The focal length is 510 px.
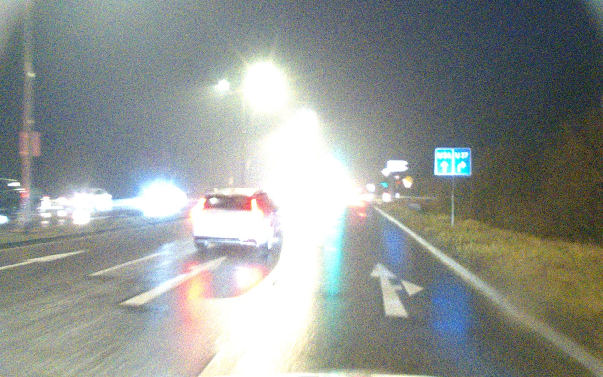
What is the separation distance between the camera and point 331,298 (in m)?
7.44

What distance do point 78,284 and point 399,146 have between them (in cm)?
6294

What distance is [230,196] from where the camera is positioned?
11.3 meters

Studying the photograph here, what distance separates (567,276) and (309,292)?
4.13 m

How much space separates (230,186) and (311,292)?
4068 millimetres

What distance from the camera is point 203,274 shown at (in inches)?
356

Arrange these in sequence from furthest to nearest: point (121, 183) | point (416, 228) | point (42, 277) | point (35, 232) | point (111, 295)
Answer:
point (121, 183)
point (416, 228)
point (35, 232)
point (42, 277)
point (111, 295)

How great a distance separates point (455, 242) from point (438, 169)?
5.08 metres

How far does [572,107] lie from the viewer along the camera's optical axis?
21.3ft

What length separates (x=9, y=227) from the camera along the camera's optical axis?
13171 millimetres

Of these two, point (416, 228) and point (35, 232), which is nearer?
point (35, 232)

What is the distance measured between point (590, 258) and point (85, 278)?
30.5ft

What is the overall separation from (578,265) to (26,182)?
43.4 feet

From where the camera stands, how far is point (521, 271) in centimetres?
824

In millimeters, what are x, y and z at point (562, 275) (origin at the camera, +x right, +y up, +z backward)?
(4118, -1391, -8165)

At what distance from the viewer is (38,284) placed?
299 inches

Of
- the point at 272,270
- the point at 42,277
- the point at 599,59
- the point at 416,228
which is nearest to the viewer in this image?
the point at 599,59

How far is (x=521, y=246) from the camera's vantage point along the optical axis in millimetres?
12650

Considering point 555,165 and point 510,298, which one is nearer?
point 510,298

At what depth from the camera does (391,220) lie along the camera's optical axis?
68.7 m

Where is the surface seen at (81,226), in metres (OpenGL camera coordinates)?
(-7.17, -1.25, -16.15)

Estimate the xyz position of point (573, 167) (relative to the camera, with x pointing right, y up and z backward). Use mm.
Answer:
(7875, 489, -14961)

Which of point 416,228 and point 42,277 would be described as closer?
point 42,277
